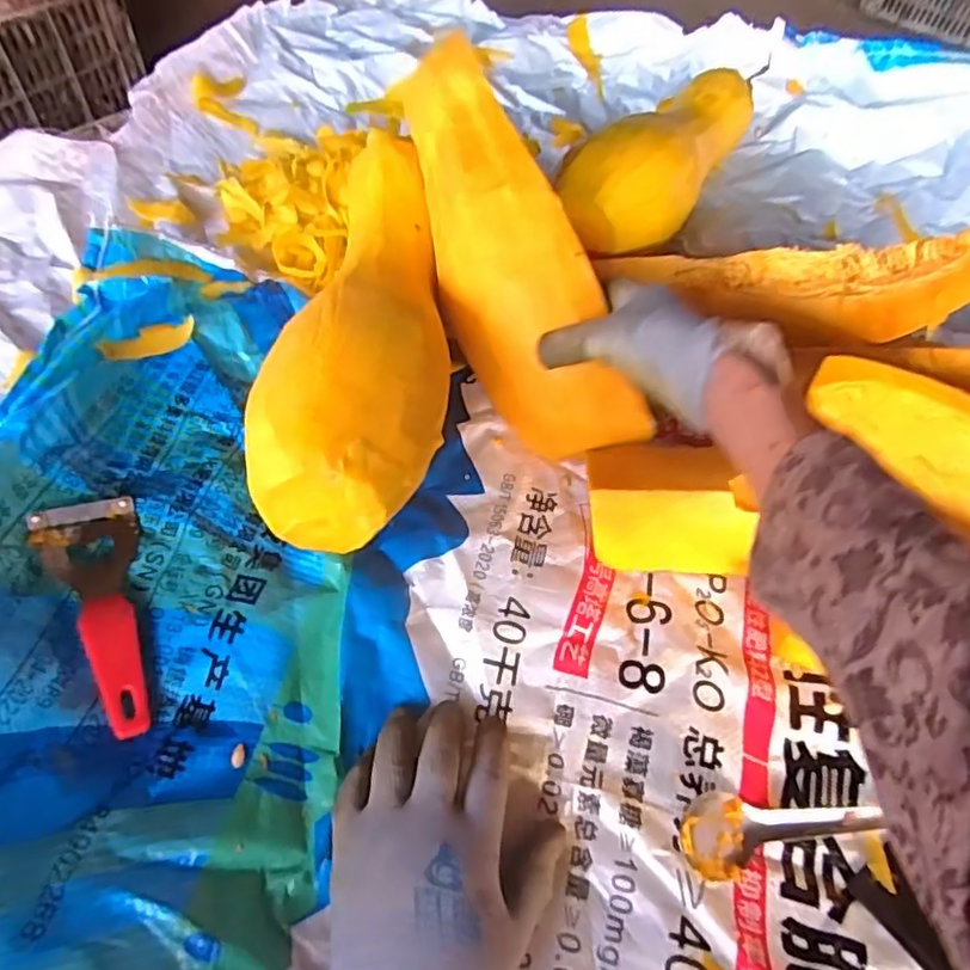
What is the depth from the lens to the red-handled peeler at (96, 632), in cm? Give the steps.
Edge pixels: (79, 503), (123, 740)
Real size across the view: about 14.6 cm
Size in pixels = sqrt((123 - 79)^2 + (740 - 503)^2) = 241 px
Focal length: about 690 px
Distance from the camera = focal length * real size / size in pixels = 690 * 14.6 / 241 = 41.8 cm
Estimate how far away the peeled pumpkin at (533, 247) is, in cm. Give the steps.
Edge pixels: (433, 45), (604, 448)
Real size across the view: about 31.9 cm
Size in pixels = sqrt((604 - 433)^2 + (448 - 45)^2) = 438 px
Distance from the camera = focal length * real size / size in pixels = 690 * 31.9 / 438 = 50.3 cm
